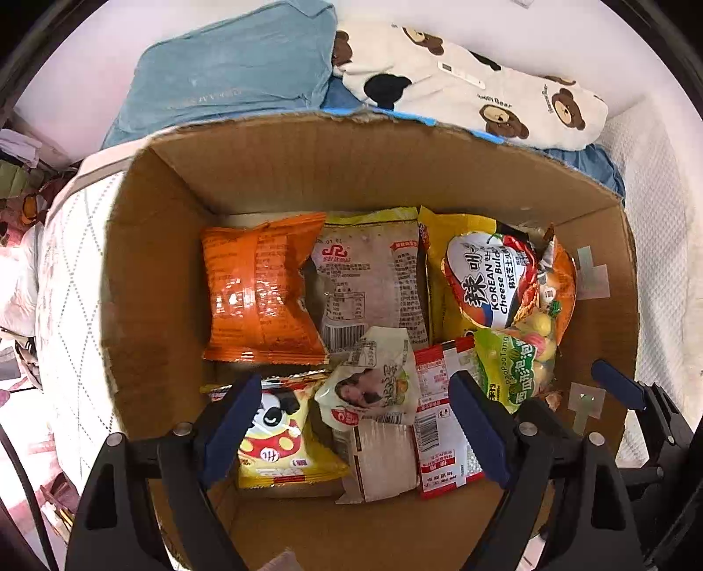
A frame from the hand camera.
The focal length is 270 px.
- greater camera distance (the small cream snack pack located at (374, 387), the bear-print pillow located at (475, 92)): the bear-print pillow
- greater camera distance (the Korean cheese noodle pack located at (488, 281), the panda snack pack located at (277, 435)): the Korean cheese noodle pack
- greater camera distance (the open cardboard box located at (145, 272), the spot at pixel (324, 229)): the spot at pixel (324, 229)
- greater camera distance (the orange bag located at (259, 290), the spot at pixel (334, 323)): the spot at pixel (334, 323)
